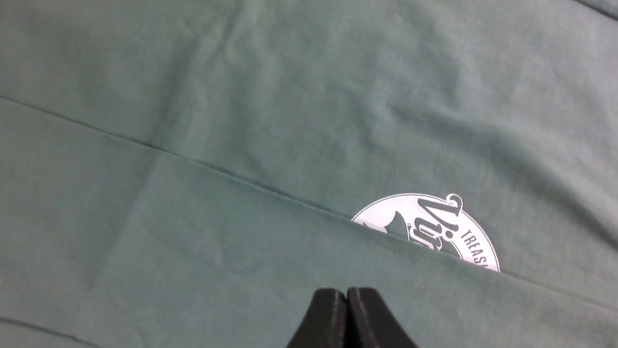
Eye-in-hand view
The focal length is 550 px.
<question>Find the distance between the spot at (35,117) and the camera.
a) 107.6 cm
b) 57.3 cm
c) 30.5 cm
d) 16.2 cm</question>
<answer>c</answer>
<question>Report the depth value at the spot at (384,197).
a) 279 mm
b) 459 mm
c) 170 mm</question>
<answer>a</answer>
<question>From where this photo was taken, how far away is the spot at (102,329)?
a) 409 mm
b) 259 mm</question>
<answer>b</answer>
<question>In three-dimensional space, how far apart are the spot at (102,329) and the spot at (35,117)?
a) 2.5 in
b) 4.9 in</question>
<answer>b</answer>
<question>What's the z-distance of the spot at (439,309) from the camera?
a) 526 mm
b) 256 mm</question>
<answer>b</answer>
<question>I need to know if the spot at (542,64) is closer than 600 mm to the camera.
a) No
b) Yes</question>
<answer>b</answer>
